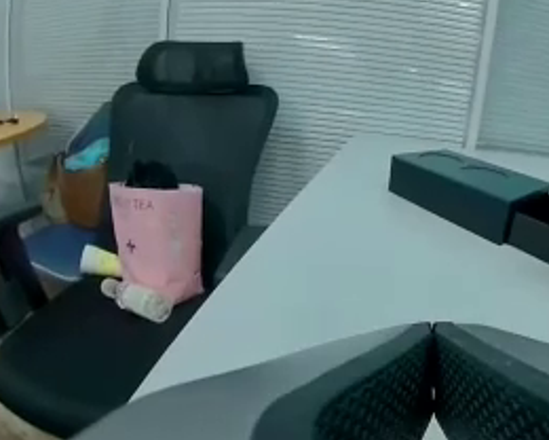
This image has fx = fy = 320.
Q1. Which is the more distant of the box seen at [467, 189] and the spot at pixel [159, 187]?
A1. spot at pixel [159, 187]

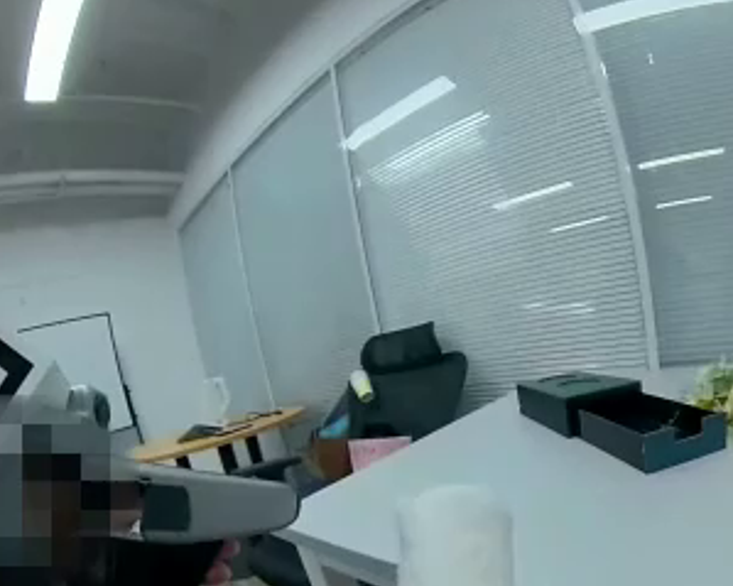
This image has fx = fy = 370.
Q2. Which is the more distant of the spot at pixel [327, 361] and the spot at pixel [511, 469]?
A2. spot at pixel [327, 361]

